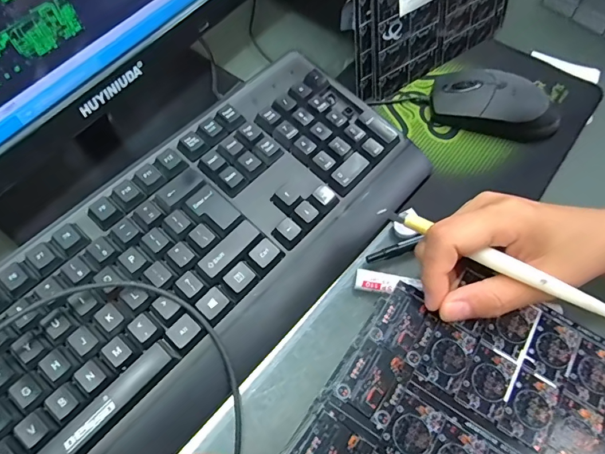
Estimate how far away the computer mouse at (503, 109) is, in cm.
37.7
